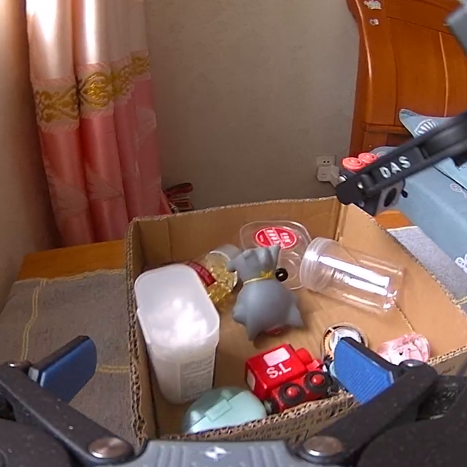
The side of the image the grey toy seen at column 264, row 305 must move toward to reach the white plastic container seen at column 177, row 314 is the left.
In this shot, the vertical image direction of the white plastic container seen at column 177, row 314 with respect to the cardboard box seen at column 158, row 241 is down.
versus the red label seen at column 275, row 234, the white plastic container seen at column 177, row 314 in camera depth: closer
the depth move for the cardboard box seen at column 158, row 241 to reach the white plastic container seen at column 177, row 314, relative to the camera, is closer
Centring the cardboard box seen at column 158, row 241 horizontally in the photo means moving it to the right.
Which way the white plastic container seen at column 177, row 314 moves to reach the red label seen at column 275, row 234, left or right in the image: right.
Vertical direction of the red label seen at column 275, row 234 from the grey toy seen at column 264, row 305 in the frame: up
